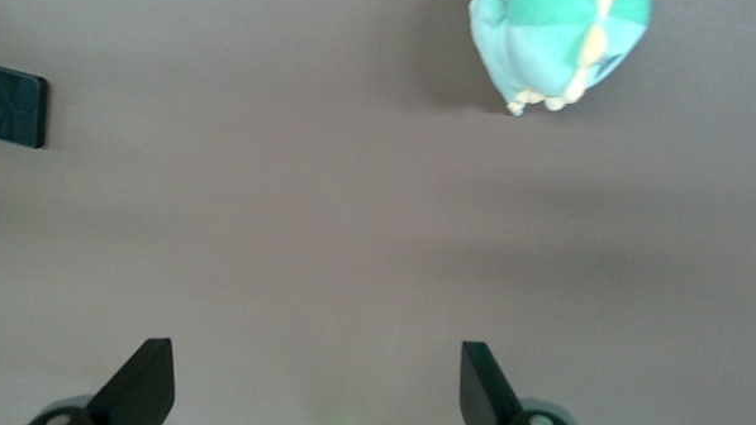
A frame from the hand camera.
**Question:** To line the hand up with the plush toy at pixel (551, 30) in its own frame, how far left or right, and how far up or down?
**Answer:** The gripper should go 6.4 inches right and 5.7 inches up.

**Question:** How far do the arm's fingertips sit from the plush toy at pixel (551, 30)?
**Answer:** 12.1 inches from the fingertips.

